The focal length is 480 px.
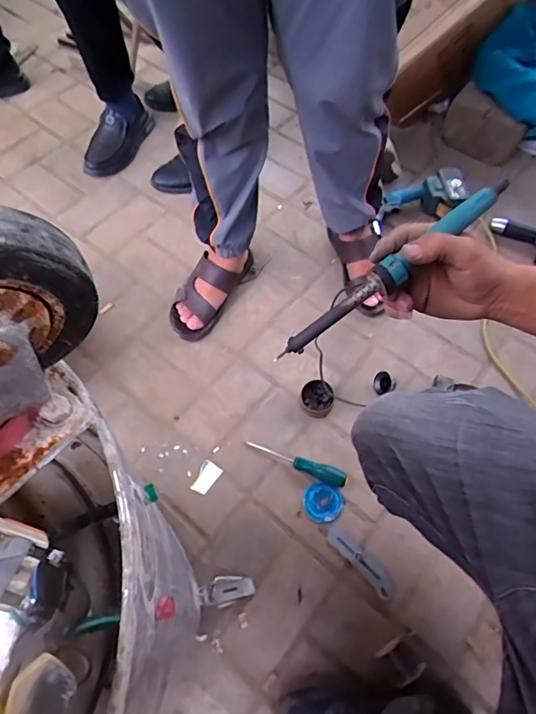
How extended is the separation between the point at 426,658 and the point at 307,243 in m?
0.833

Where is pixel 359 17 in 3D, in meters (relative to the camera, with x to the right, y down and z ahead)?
(0.105, -0.390, 0.546)

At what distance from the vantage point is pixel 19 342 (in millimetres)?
207

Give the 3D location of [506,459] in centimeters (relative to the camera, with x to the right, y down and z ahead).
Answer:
(27.3, 11.8, 54.5)

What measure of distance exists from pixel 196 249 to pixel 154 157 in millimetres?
340

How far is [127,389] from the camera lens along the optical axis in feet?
3.069

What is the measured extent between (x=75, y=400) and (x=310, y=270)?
0.864 metres

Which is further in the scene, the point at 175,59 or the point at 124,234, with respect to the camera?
the point at 124,234

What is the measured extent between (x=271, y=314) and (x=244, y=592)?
21.06 inches

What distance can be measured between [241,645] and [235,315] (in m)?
0.603

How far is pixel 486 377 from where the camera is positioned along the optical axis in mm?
960

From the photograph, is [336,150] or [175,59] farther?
[336,150]

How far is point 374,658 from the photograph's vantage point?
0.715 m

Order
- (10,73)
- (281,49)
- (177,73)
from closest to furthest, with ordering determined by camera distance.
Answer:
(177,73), (281,49), (10,73)

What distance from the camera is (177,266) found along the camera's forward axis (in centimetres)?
107.5

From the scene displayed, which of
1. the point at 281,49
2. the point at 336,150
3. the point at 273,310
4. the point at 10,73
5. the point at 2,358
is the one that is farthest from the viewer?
the point at 10,73

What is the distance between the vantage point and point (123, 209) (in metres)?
1.162

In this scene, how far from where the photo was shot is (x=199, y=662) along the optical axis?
0.708 m

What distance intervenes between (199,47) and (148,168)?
0.707 m

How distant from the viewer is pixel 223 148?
0.776 m

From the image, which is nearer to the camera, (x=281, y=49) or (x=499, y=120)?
(x=281, y=49)

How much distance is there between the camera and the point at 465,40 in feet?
4.112

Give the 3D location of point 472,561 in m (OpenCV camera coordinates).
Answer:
(0.221, 0.221, 0.514)
